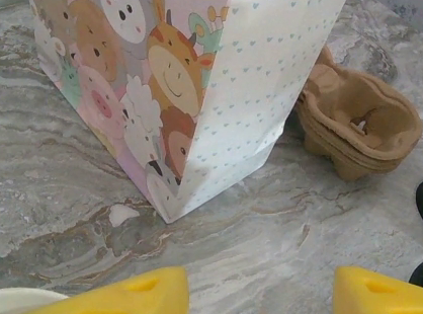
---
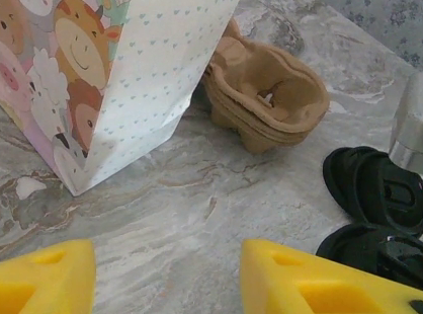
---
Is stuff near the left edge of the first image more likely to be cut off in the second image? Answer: yes
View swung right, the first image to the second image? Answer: yes
